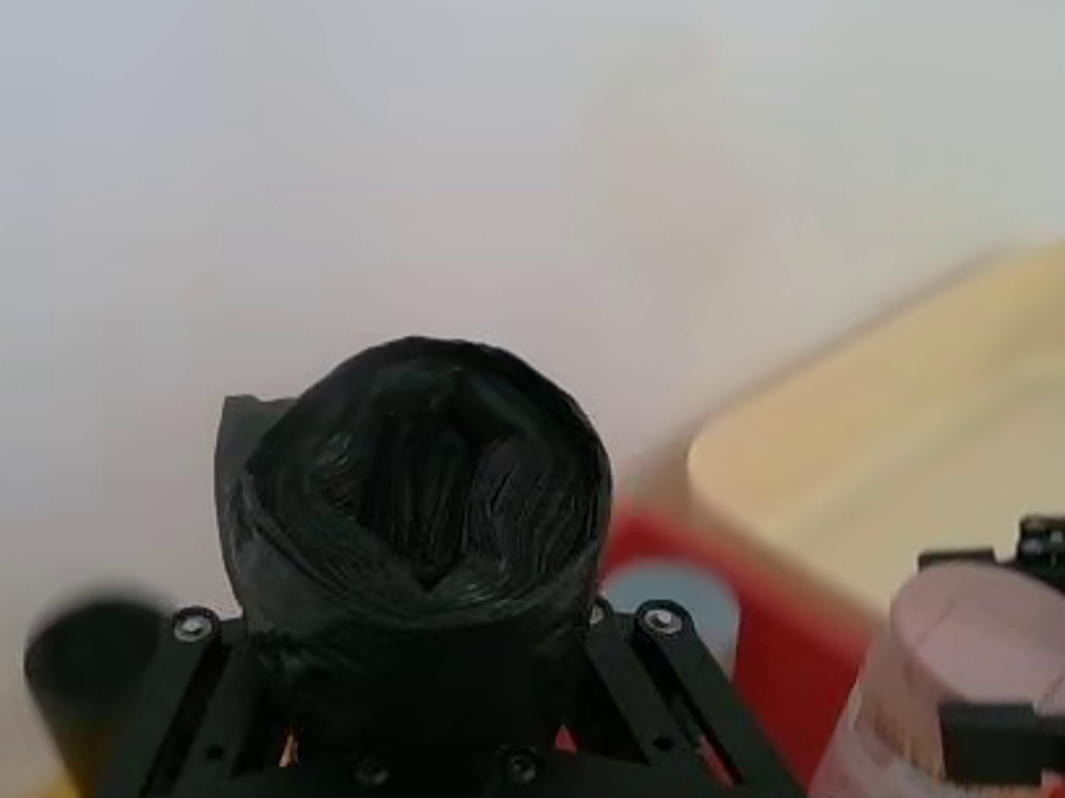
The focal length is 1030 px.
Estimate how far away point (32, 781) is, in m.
0.326
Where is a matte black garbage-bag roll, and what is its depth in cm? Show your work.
Location: (416, 499)
Edges: (413, 337), (413, 744)
Span in pixels = 744 - 337 = 407 px
Physical span: about 5.2 cm
Distance from the camera = focal length * physical span / span in pixels = 1030 * 5.2 / 407 = 13.2 cm
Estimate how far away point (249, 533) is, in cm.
12.6
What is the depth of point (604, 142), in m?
0.373
